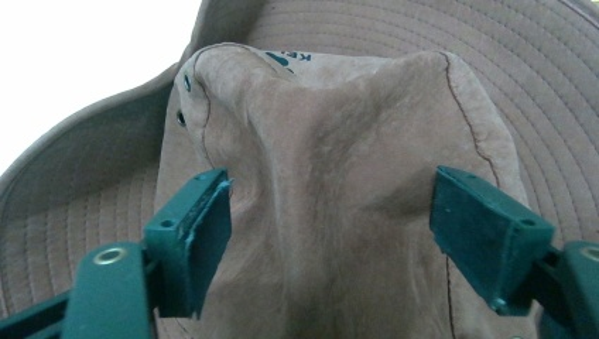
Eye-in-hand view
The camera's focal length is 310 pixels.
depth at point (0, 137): 0.25 m.
